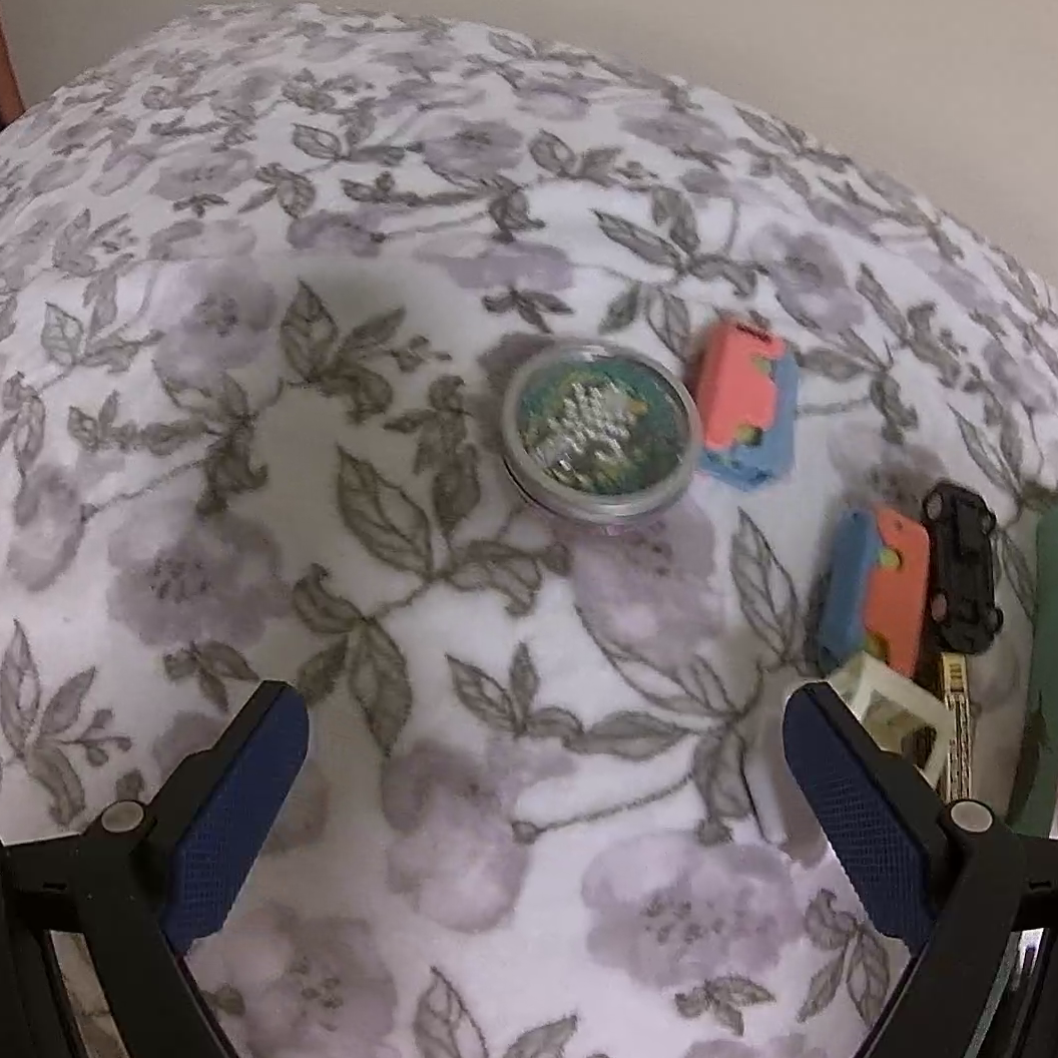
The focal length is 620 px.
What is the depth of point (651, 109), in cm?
35.5
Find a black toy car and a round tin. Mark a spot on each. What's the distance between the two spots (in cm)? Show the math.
Black toy car: at (964, 614), depth ~ 20.0 cm
Round tin: at (596, 429), depth ~ 20.7 cm
Offset across the image ~ 16.3 cm
Depth offset = 20.7 - 20.0 = 0.7 cm
Total distance = sqrt(offset across the image**2 + depth offset**2) = sqrt(16.3**2 + 0.7**2) = 16.3 cm
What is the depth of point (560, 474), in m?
0.200
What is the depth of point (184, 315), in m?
0.245
